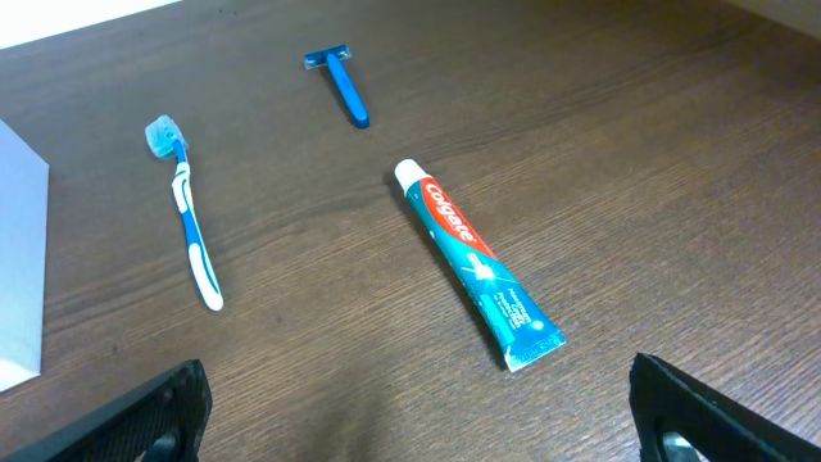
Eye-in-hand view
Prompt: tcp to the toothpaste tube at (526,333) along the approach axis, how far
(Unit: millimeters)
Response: Roughly 97 mm

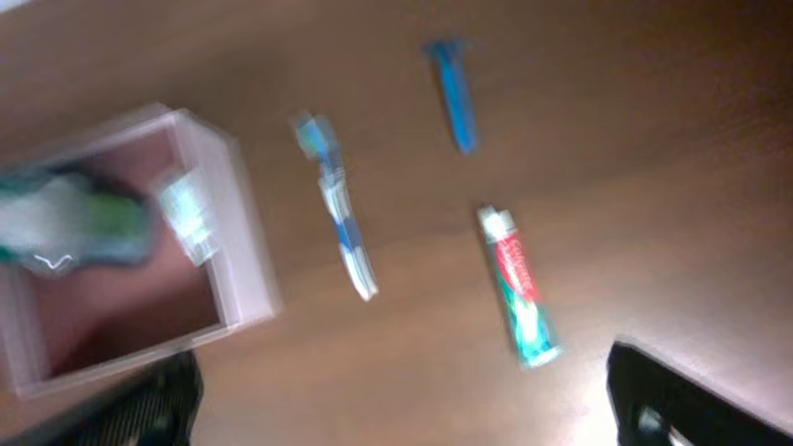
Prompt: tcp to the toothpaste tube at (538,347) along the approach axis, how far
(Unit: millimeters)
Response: Roughly 226 mm

